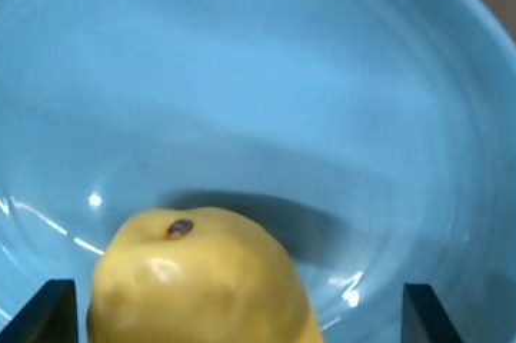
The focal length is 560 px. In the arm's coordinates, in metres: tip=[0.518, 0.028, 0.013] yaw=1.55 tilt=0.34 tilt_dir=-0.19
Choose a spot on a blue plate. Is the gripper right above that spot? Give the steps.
Blue plate: at (85, 42)
Spot straight below the gripper: (244, 295)
Offset right in the image ≈ -0.039 m
Offset up in the image ≈ 0.075 m
Image right, in the arm's axes = (cos(yaw), sin(yaw)) = (cos(1.55), sin(1.55)) = (0.021, 1.000)
Image up, in the arm's axes = (-sin(yaw), cos(yaw)) = (-1.000, 0.021)
Move = offset right · image right + offset up · image up = -0.039 · (0.021, 1.000) + 0.075 · (-1.000, 0.021) = (-0.076, -0.037) m
New position = tip + move = (0.518, 0.028) + (-0.076, -0.037) = (0.442, -0.009) m
Length of the move = √((-0.076)² + (-0.037)²) = 0.085 m
Lined up (within 0.02 m)? 0.085 ≥ 0.02, so no
